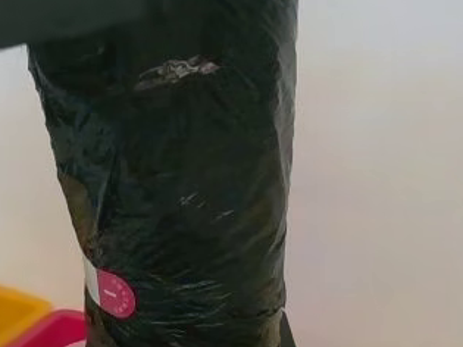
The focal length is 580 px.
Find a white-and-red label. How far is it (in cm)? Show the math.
Position in the image: (113, 290)
Edges: (87, 278), (135, 308)
Span in pixels = √((135 - 87)² + (308 - 278)²) = 57 px
Real span ≈ 1.3 cm
Depth = focal length · real span / span in pixels = 580 · 1.3 / 57 = 13.2 cm
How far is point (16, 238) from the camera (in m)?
0.554
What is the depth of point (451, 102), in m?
0.349
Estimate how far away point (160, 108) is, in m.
0.099
